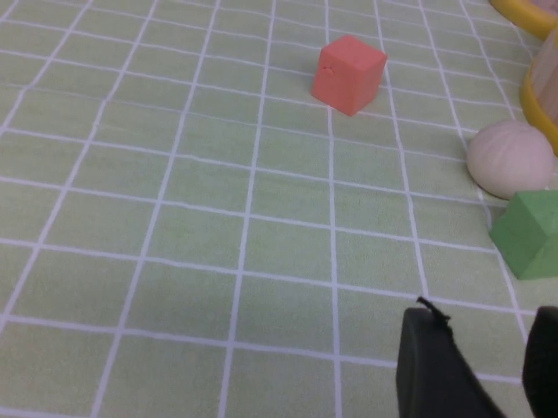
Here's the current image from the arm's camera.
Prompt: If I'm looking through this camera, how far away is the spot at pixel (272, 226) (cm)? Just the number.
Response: 28.2

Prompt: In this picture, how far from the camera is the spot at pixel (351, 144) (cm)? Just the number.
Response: 34.6

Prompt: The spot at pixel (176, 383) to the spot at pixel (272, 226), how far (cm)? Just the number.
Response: 10.1

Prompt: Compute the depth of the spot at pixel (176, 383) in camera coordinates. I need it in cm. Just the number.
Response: 21.1

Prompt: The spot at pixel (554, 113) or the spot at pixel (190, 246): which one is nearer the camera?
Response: spot at pixel (190, 246)

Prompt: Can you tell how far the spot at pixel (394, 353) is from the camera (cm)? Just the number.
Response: 23.8

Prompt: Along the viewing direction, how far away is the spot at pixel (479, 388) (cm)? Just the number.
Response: 8.7

